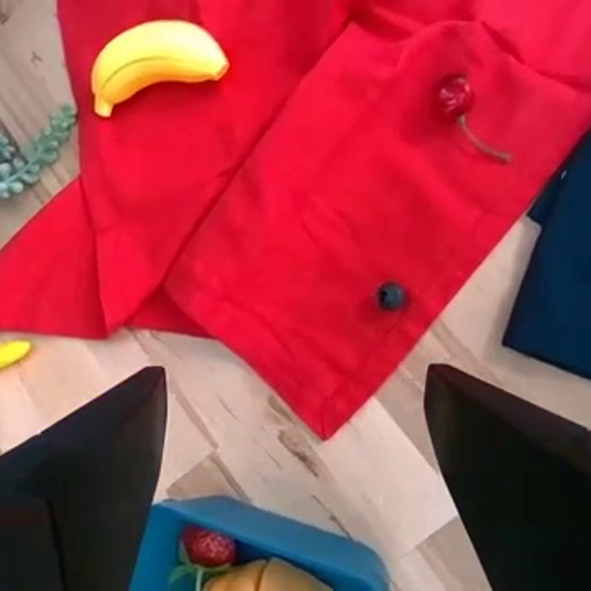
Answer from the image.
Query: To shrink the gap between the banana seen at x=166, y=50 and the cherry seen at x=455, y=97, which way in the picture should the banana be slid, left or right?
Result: right
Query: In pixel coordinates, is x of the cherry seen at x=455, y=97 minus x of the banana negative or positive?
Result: positive
